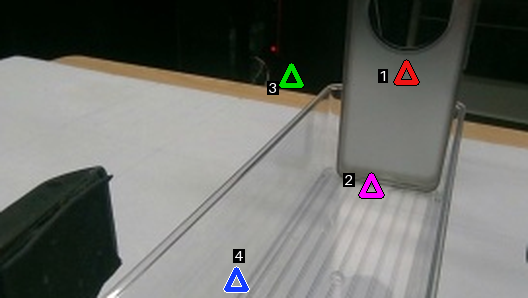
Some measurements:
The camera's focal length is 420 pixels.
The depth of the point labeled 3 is 83.2 inches.
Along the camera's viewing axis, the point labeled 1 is 11.4 inches out.
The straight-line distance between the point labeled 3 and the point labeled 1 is 72.9 inches.
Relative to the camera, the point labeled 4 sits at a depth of 9.2 inches.
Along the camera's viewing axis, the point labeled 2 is 13.0 inches out.
